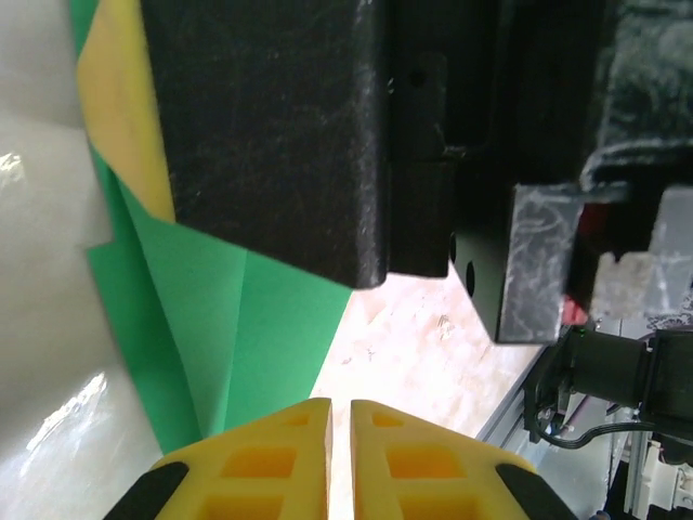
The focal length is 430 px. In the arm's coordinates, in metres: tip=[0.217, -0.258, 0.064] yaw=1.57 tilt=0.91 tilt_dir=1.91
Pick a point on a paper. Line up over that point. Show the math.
Paper: at (217, 325)
Going straight down, the gripper lands at: (218, 362)
Error right in the picture ≈ 0.000 m
Error up in the picture ≈ 0.012 m
Picture right, in the arm's axes = (cos(yaw), sin(yaw)) = (cos(1.57), sin(1.57)) = (0.001, 1.000)
Picture up, in the arm's axes = (-sin(yaw), cos(yaw)) = (-1.000, 0.001)
Move = error right * picture right + error up * picture up = 0.000 * (0.001, 1.000) + 0.012 * (-1.000, 0.001) = (-0.012, 0.000) m
Target = tip + move = (0.217, -0.258) + (-0.012, 0.000) = (0.205, -0.258) m
Distance to move = sqrt((-0.012)^2 + 0.000^2) = 0.012 m
Lined up to begin with (within 0.02 m)? 0.012 < 0.02, so yes
